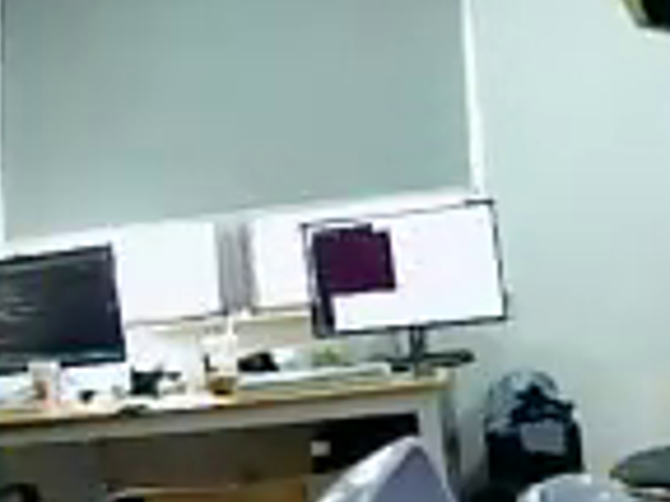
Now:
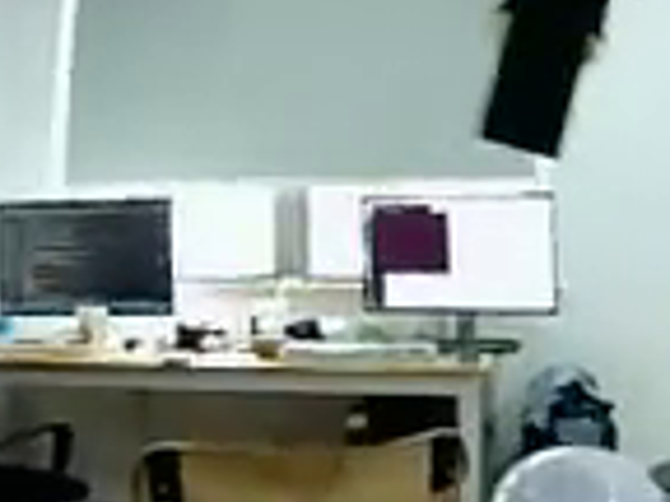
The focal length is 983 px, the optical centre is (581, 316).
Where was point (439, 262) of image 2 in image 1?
[385, 280]
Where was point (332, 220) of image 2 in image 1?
[275, 250]
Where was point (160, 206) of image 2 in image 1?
[102, 254]
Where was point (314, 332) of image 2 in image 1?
[267, 364]
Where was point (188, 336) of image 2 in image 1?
[142, 382]
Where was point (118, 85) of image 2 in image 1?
[47, 138]
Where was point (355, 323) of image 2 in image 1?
[308, 350]
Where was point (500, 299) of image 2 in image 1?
[449, 311]
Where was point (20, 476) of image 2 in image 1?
out of view
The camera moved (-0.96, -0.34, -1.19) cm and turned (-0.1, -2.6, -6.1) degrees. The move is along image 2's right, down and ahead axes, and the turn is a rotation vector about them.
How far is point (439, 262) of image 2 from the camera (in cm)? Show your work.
Match in image 1: (385, 280)
Lens distortion: small
Corrected for the turn = (385, 280) rotated by (0.1, 2.6, 6.1) degrees = (436, 260)
Disparity in x = 436 - 439 = -3 px, too small to triangulate
Depth ≈ 259.1 cm
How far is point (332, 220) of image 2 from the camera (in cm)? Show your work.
Match in image 1: (275, 250)
Lens distortion: too large to triangulate
Depth ≈ 284.9 cm
